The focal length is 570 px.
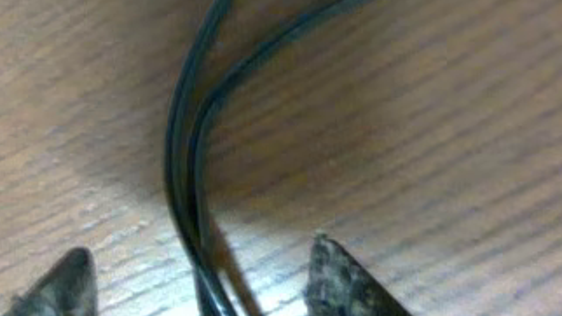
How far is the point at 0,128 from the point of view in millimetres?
138

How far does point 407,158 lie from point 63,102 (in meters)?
0.084

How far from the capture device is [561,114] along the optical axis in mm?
133

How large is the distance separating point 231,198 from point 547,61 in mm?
76

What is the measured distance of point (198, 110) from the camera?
13.5 centimetres

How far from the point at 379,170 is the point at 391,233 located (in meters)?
0.015

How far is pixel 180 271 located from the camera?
0.460ft

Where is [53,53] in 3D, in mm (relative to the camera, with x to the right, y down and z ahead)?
(-58, -26, 135)

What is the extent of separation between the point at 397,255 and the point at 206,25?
69 millimetres

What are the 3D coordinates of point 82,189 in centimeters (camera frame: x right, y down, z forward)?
(-5.0, 0.8, 13.8)

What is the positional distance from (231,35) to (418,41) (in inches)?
1.67

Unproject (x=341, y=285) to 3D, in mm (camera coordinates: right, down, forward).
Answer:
(8, 18, 88)

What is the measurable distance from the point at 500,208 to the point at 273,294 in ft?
0.179

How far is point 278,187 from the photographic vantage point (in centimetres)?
13.7

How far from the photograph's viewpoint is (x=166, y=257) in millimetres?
140

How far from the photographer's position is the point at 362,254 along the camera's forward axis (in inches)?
5.43

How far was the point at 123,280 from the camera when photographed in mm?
141

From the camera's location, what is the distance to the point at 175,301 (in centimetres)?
14.1
